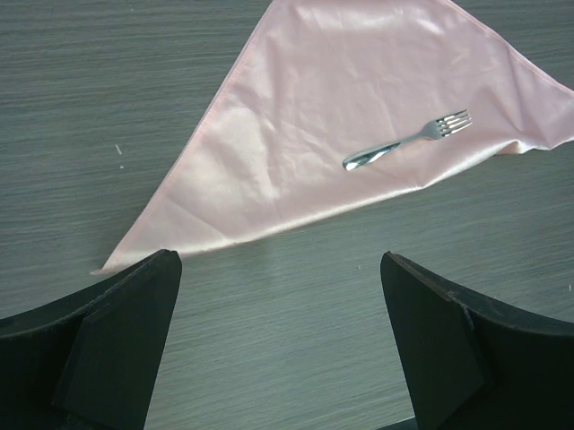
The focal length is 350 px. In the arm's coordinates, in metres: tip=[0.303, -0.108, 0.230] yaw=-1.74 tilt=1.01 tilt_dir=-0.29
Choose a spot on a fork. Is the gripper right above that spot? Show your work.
Fork: pixel (437, 129)
Spot straight below the gripper: (241, 259)
Offset right in the image ≈ 0.227 m
Offset up in the image ≈ 0.151 m
Image right, in the arm's axes = (cos(yaw), sin(yaw)) = (cos(-1.74), sin(-1.74)) = (-0.168, -0.986)
Image up, in the arm's axes = (-sin(yaw), cos(yaw)) = (0.986, -0.168)
Move = offset right * image right + offset up * image up = 0.227 * (-0.168, -0.986) + 0.151 * (0.986, -0.168) = (0.111, -0.249) m
Target = tip + move = (0.303, -0.108) + (0.111, -0.249) = (0.414, -0.357) m
Distance to move = sqrt(0.111^2 + (-0.249)^2) = 0.273 m
Lined up (within 0.02 m)? 0.273 >= 0.02, so no
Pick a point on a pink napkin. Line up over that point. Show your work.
Pink napkin: pixel (332, 80)
Spot straight below the gripper: (241, 259)
Offset right in the image ≈ 0.098 m
Offset up in the image ≈ 0.199 m
Image right, in the arm's axes = (cos(yaw), sin(yaw)) = (cos(-1.74), sin(-1.74)) = (-0.168, -0.986)
Image up, in the arm's axes = (-sin(yaw), cos(yaw)) = (0.986, -0.168)
Move = offset right * image right + offset up * image up = 0.098 * (-0.168, -0.986) + 0.199 * (0.986, -0.168) = (0.180, -0.130) m
Target = tip + move = (0.303, -0.108) + (0.180, -0.130) = (0.483, -0.238) m
Distance to move = sqrt(0.180^2 + (-0.130)^2) = 0.222 m
Lined up before the move (within 0.02 m)? 0.222 >= 0.02, so no
